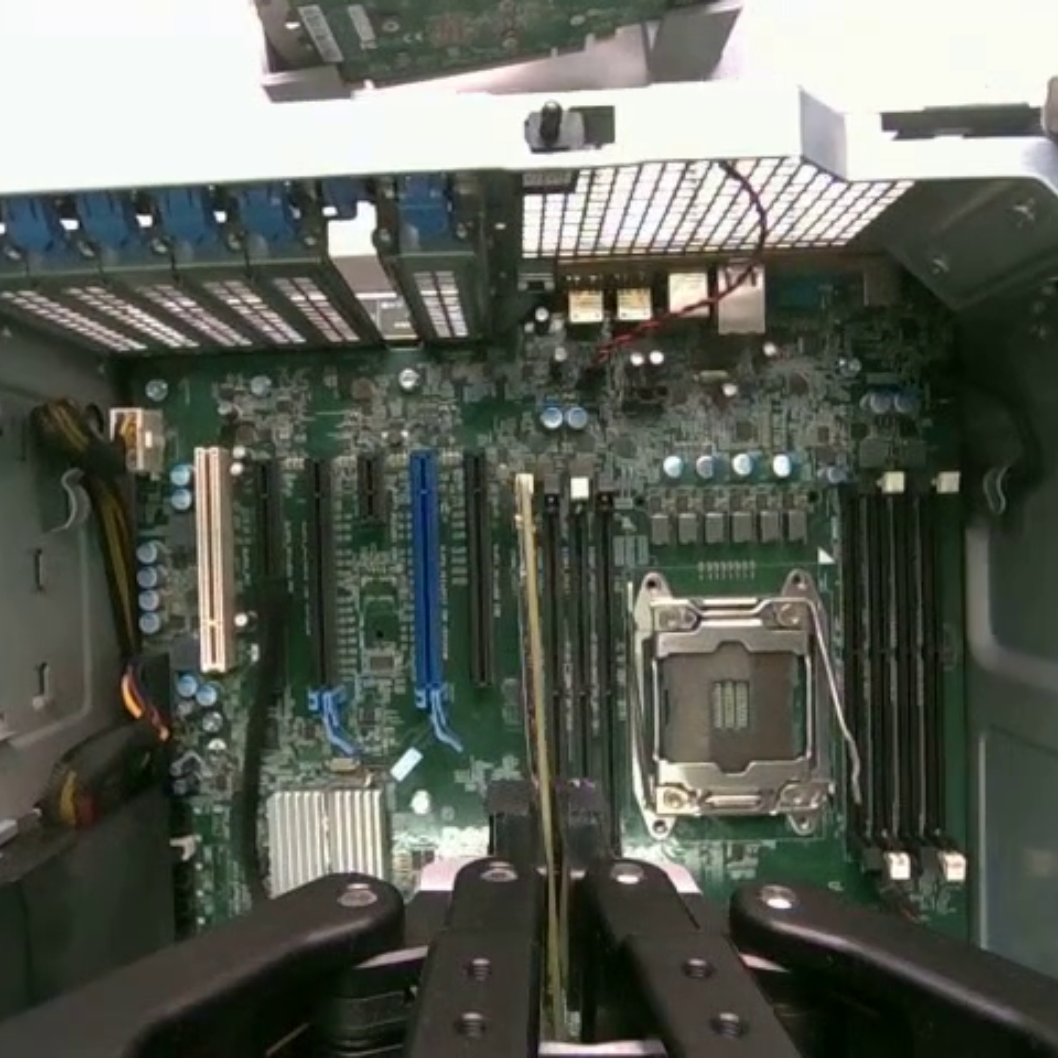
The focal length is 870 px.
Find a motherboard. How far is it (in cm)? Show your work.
Location: (739, 505)
Endpoints: (145, 635), (962, 597)
Apparent span = √((962 - 145)² + (635 - 597)²) = 818 px
Real span ≈ 32.1 cm
Distance = focal length × real span / apparent span = 870 × 32.1 / 818 = 34.1 cm
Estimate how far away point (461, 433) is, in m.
0.341
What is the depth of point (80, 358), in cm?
31.7
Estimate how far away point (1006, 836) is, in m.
0.314
